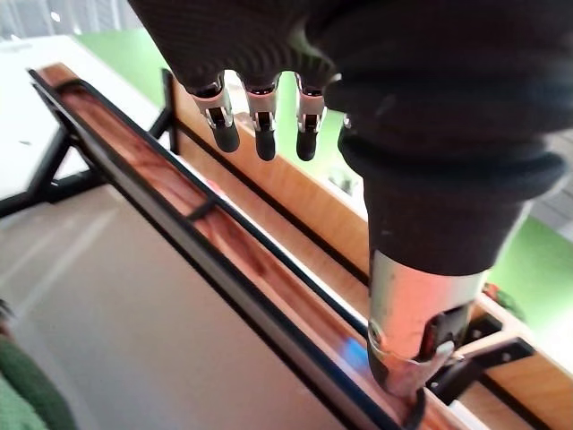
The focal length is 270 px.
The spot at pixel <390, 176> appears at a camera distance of 0.066 m.
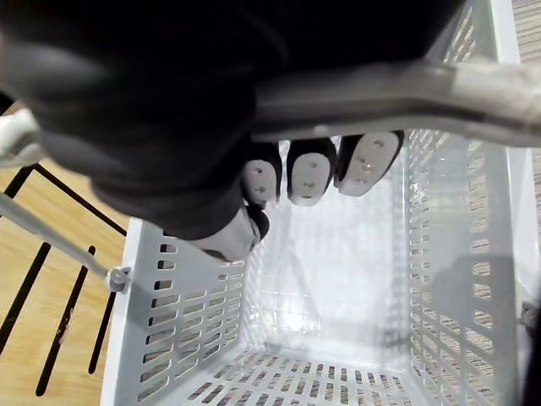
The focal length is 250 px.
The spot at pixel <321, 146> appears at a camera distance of 0.087 m.
